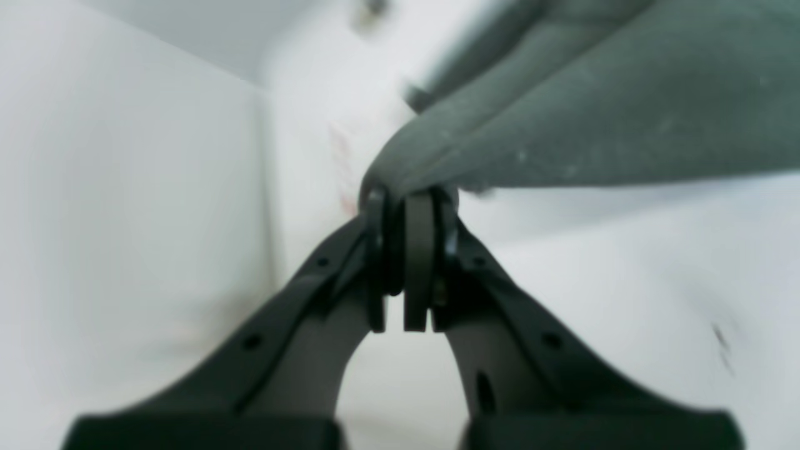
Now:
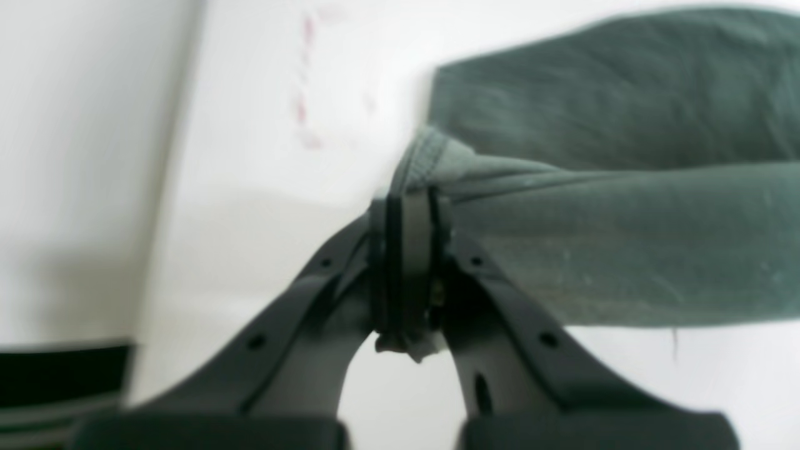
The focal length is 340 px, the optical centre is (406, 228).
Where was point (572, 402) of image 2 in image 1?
on the gripper
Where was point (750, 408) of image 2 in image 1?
out of view
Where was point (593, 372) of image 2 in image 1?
on the gripper
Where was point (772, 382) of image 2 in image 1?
out of view
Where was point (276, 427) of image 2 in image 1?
on the gripper
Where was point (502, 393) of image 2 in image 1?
on the gripper
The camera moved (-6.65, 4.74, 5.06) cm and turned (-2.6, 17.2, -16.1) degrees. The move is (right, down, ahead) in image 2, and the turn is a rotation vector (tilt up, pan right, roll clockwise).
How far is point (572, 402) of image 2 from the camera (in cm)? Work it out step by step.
In image 1: it moves with the camera, so can't triangulate
Depth ≈ 5.0 cm
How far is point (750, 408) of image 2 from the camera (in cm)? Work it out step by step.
In image 1: out of view, so can't triangulate
Depth ≈ 19.3 cm
